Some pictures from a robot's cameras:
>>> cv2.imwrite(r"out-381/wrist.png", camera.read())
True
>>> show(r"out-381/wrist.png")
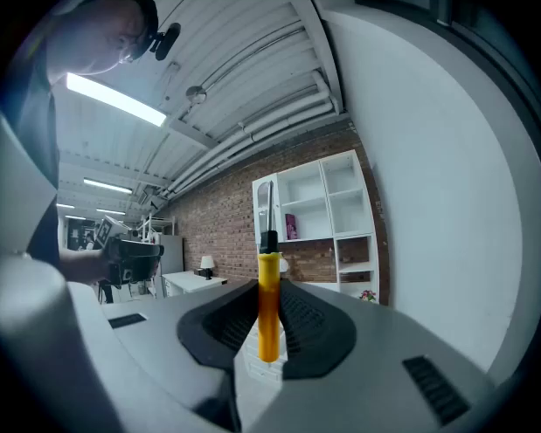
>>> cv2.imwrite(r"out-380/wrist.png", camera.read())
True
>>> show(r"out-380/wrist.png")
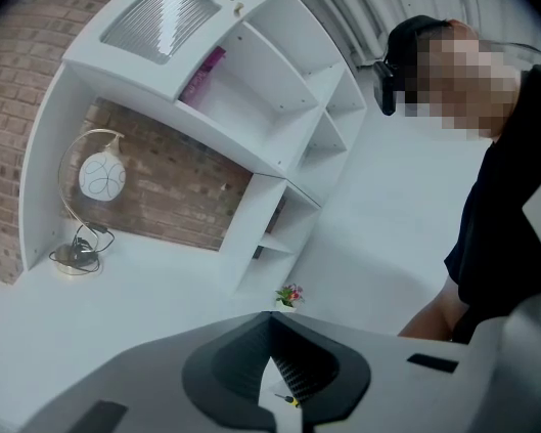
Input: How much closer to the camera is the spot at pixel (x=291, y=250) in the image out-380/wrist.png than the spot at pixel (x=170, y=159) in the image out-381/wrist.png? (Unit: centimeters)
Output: 153
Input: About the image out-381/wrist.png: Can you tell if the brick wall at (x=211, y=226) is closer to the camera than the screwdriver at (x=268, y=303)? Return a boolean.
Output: False
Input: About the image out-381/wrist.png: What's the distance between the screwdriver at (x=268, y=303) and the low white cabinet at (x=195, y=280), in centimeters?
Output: 225
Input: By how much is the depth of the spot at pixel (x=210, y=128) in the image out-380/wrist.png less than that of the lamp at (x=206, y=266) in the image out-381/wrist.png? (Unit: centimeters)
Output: 146
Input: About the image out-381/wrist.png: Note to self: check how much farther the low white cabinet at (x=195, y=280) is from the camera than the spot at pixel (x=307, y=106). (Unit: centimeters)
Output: 61
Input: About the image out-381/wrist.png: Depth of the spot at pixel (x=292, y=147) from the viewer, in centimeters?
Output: 157
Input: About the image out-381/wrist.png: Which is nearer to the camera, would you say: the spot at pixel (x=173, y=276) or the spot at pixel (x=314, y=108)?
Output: spot at pixel (x=314, y=108)
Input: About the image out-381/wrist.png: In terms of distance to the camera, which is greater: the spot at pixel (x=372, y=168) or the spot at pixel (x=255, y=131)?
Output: spot at pixel (x=255, y=131)
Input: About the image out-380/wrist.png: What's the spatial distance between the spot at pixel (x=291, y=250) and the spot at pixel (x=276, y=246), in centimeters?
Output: 11
